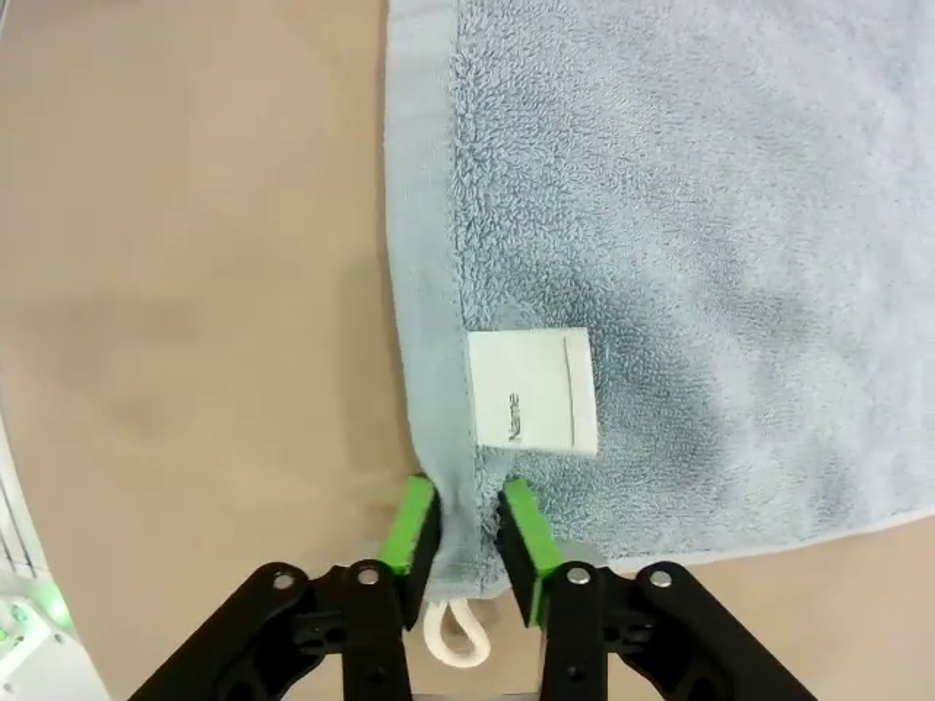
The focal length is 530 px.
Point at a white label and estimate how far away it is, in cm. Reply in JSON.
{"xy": [533, 389], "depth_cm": 13.8}
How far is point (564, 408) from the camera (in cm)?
13.8
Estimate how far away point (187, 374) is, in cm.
13.9
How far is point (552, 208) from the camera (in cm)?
13.1
